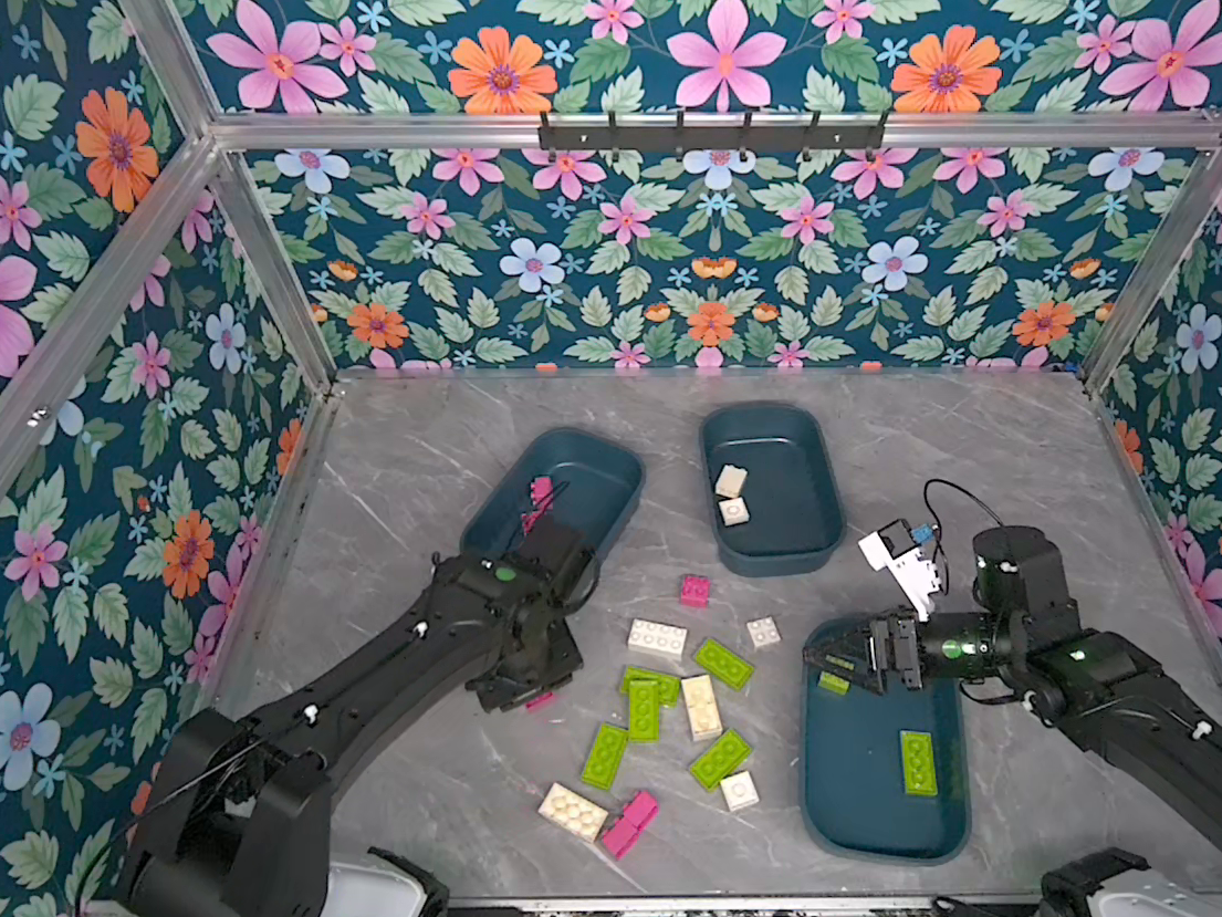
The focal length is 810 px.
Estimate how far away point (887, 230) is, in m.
1.071
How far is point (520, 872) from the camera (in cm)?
80.1
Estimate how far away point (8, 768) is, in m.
0.696
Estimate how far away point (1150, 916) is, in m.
0.590
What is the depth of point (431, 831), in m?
0.824
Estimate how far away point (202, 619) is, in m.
0.977
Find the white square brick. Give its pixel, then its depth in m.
(731, 478), 1.080 m
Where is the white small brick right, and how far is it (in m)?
(763, 633), 0.948 m
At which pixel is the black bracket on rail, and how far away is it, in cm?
(611, 136), 93.4 cm
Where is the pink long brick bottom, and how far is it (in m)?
(622, 835), 0.797 m
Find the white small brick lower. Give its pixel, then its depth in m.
(740, 791), 0.840 m
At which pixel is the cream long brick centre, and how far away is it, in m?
(701, 705), 0.897 m
